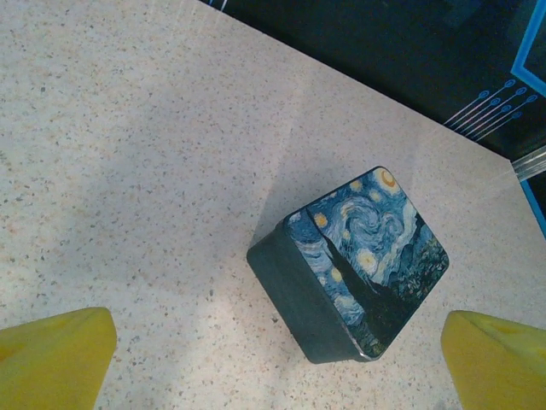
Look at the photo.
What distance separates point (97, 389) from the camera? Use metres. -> Around 0.086 m
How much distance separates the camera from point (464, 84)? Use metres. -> Around 0.615 m
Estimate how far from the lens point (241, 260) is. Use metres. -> Around 0.313 m
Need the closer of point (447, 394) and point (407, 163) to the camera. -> Point (447, 394)
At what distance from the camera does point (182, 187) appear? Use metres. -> Around 0.318 m
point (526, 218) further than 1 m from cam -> No
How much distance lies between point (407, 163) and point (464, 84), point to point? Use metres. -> Around 0.222 m
